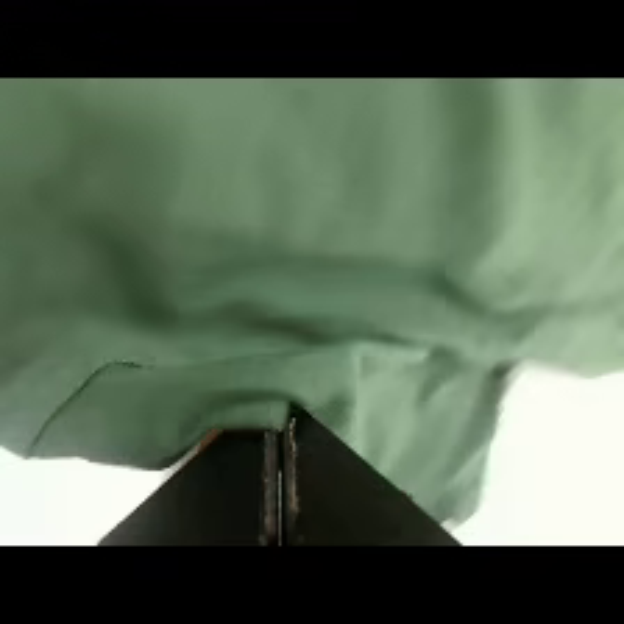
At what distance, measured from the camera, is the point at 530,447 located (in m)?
0.34
